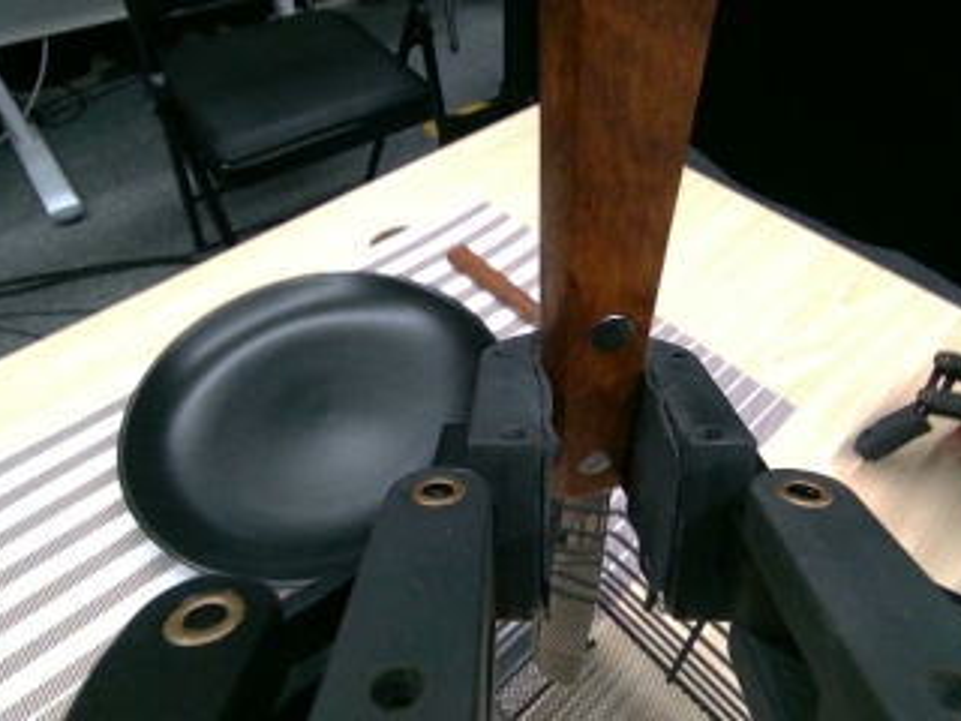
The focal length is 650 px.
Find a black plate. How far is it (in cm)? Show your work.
Position in the image: (295, 404)
Edge pixels: (183, 558), (394, 281)
Span in the image = sqrt((394 - 183)^2 + (558 - 281)^2) = 348 px
Physical span ≈ 20.0 cm
Depth = focal length * physical span / span in the image = 650 * 20.0 / 348 = 37.4 cm
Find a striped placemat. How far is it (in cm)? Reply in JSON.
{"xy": [28, 563], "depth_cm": 32.2}
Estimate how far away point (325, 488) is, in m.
0.35
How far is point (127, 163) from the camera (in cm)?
169.9
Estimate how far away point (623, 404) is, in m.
0.10
